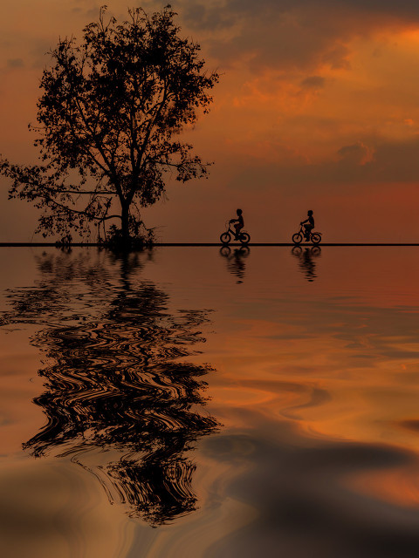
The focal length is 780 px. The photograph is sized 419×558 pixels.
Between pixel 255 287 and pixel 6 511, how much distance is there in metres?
11.3

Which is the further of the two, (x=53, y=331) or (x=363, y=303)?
(x=363, y=303)

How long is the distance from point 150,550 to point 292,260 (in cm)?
2422

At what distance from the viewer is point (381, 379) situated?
5.50m

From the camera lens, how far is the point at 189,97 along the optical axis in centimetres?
3269

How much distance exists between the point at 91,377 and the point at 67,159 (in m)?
27.8

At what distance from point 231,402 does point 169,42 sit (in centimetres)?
2925

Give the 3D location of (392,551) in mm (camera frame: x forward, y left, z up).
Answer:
(2490, -587, -876)

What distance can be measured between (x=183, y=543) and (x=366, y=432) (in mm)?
1745

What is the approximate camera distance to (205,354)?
6.46 meters

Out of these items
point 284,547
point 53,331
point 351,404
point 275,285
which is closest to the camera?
point 284,547

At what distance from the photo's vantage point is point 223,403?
4.67 meters

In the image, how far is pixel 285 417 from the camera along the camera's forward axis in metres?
4.40

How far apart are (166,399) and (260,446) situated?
1.03m

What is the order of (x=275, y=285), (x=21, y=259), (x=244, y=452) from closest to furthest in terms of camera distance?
(x=244, y=452) → (x=275, y=285) → (x=21, y=259)

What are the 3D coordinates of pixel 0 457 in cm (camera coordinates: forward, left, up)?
(355, 96, -82)

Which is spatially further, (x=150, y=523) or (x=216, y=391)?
(x=216, y=391)

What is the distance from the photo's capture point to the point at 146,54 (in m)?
31.8

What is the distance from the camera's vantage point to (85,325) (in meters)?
8.25

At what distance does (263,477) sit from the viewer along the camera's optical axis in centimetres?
326

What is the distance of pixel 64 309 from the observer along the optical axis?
9891mm

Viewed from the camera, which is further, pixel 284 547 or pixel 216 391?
pixel 216 391

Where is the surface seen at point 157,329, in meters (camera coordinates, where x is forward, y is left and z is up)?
(7.98, 0.53, -0.52)
